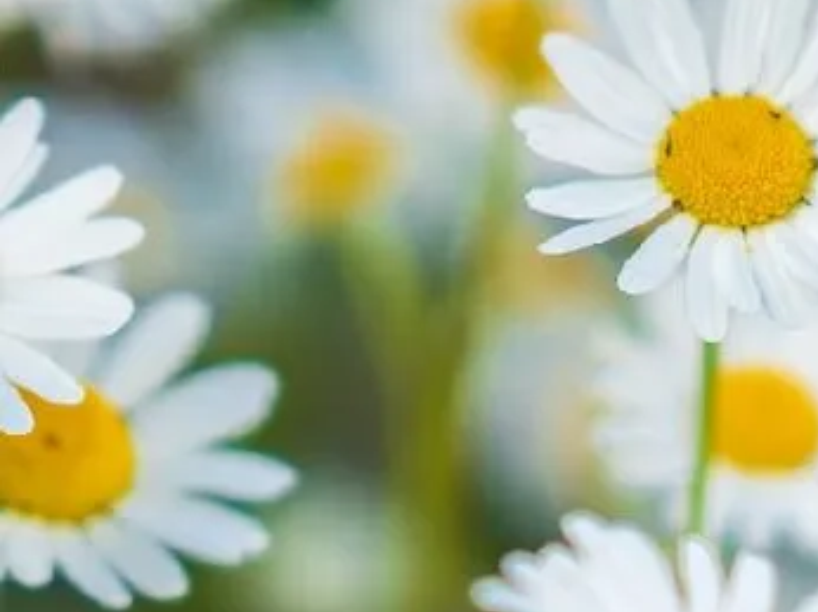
[INFO] distance camera to the yellow disc floret seen at x=736, y=161: 46.8 centimetres
[INFO] the yellow disc floret seen at x=736, y=161 width estimate: 1.3 centimetres
